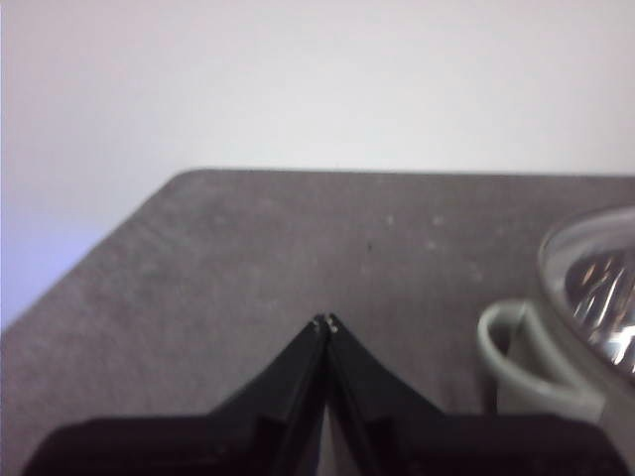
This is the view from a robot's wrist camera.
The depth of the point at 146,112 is 0.761 meters.
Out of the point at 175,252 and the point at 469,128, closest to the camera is the point at 175,252.
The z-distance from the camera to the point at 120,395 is 0.354 meters.
